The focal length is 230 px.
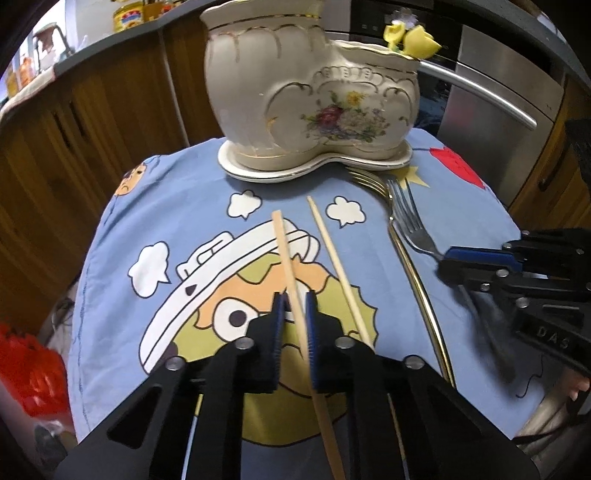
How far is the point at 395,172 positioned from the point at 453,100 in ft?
0.777

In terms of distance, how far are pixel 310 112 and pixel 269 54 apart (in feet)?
0.163

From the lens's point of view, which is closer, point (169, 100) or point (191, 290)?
point (191, 290)

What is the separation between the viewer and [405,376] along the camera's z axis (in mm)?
61

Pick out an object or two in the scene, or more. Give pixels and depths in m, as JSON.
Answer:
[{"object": "blue cartoon-printed cloth", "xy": [480, 228], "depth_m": 0.160}, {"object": "matching cream saucer", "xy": [295, 171], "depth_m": 0.166}, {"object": "pale wooden chopstick", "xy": [286, 254], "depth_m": 0.150}, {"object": "cream ceramic boot-shaped holder", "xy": [280, 92], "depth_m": 0.114}]

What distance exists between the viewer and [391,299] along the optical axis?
0.130 meters

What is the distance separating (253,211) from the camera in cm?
17.4

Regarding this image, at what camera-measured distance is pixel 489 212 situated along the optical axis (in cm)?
17.4

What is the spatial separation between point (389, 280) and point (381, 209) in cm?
6.6

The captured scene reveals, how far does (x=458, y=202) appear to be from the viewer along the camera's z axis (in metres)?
0.180

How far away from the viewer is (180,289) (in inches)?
5.28

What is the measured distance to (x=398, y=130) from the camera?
151 mm

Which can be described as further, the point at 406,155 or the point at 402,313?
the point at 406,155

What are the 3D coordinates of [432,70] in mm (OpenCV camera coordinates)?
(198, -251, 212)

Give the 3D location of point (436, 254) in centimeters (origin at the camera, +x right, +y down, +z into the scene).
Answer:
(10.3, 0.7, 14.5)

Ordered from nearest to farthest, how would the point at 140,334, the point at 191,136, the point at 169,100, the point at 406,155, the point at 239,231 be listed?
the point at 140,334
the point at 239,231
the point at 406,155
the point at 169,100
the point at 191,136

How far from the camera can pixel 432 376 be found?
0.188 ft

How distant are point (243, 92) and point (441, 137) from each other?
36.9 centimetres
